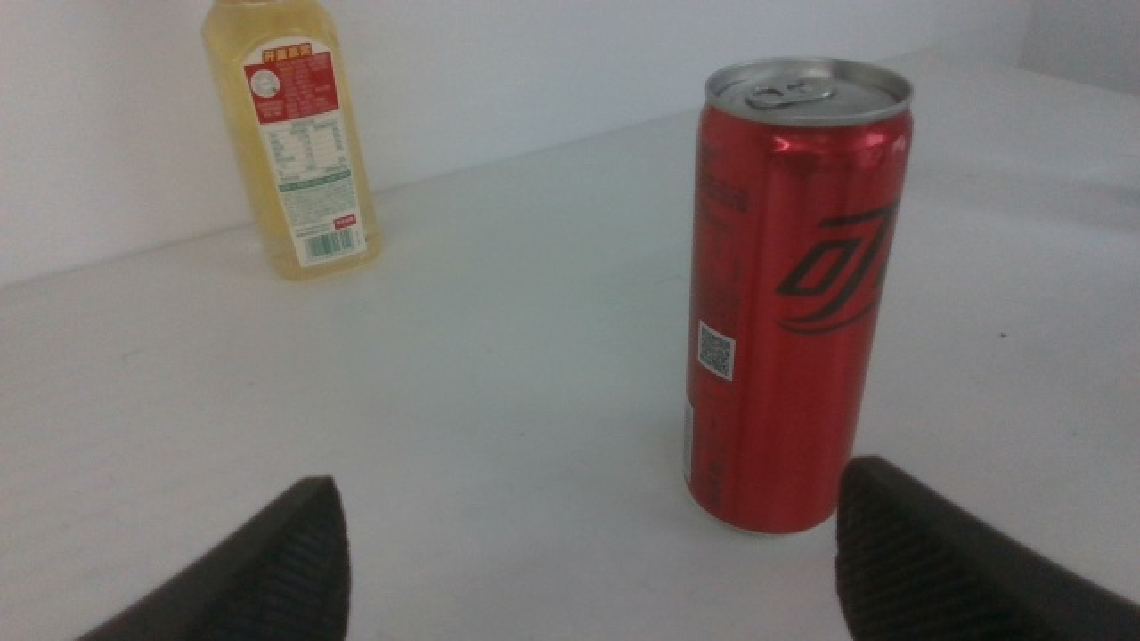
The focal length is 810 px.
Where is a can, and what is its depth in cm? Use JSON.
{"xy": [784, 287], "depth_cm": 21.7}
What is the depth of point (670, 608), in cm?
25.1
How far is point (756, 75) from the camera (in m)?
0.22
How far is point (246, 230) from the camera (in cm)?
50.7
